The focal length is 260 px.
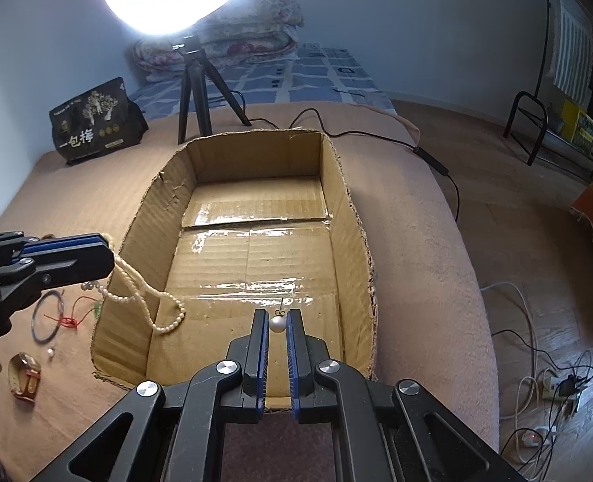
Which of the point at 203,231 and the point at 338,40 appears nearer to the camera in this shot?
the point at 203,231

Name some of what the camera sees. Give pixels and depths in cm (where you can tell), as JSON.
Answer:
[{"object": "blue ring", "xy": [47, 315]}, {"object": "open cardboard box", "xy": [349, 206], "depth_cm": 19.0}, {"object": "pearl necklace", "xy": [144, 302]}, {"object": "red-brown watch", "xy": [24, 376]}, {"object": "single pearl earring", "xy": [278, 324], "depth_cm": 12.0}, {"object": "red cord", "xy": [70, 319]}]

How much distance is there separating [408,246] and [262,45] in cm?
102.4

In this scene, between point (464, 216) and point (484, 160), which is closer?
point (464, 216)

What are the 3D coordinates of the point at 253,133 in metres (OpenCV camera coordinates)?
(-0.046, -0.120, 0.267)

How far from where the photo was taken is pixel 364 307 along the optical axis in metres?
0.147

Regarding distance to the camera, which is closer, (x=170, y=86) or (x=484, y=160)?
(x=170, y=86)

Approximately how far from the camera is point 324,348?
93mm

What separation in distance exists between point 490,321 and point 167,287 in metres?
0.694

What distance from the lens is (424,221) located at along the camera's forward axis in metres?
0.272

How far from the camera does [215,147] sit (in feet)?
0.905

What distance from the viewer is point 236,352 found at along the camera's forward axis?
0.286 ft

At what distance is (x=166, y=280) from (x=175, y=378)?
3.71 inches

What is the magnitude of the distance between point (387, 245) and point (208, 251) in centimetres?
17.5

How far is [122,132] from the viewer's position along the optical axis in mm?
401

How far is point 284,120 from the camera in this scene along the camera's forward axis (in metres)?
0.428

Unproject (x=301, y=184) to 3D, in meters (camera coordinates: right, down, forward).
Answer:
(0.007, -0.065, 0.293)

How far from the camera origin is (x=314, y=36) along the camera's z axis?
114.2cm
